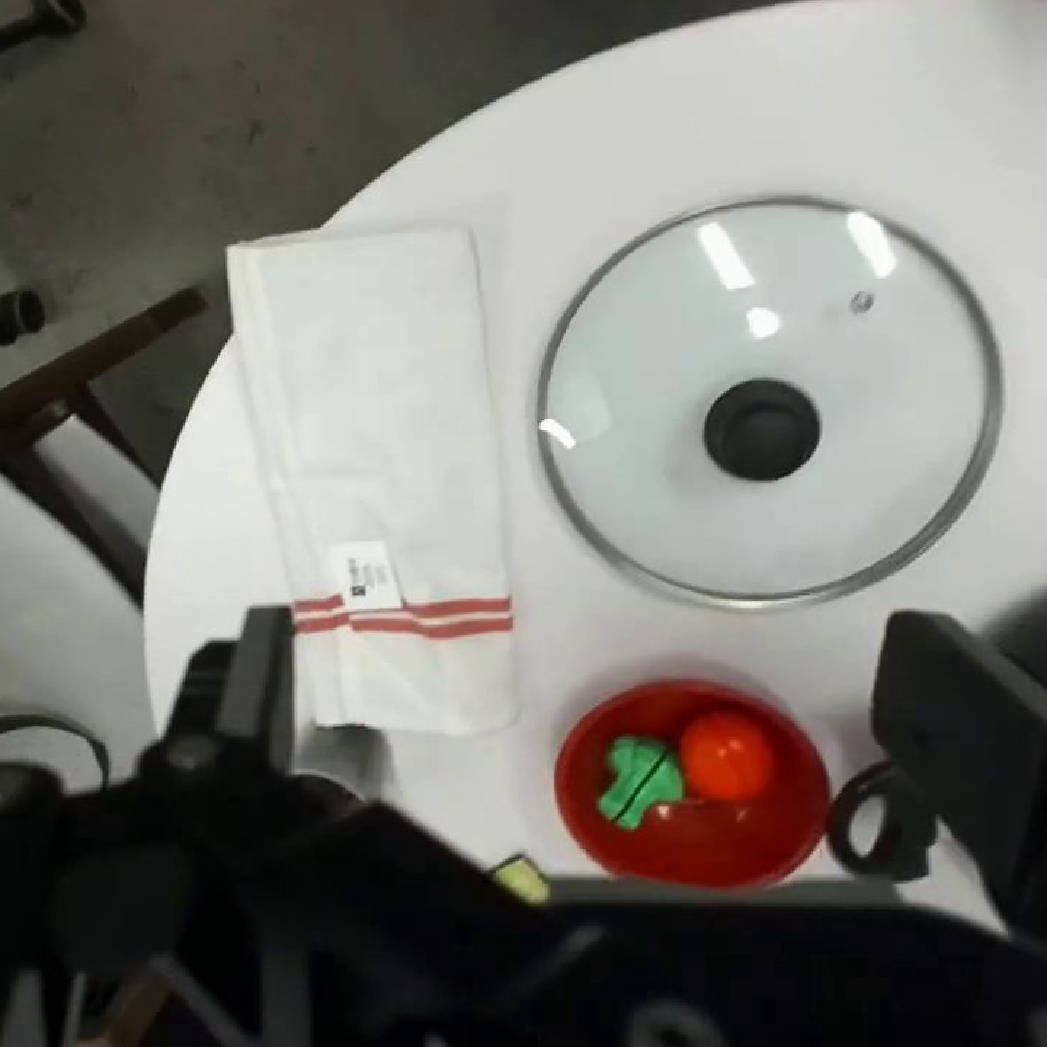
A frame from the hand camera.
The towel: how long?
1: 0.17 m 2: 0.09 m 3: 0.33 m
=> 3
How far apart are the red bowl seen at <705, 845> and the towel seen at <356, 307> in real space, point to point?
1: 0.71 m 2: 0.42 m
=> 2
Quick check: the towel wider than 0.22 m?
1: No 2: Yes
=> 1
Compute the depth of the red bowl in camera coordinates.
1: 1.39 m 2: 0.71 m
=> 2
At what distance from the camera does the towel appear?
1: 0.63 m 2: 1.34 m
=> 1
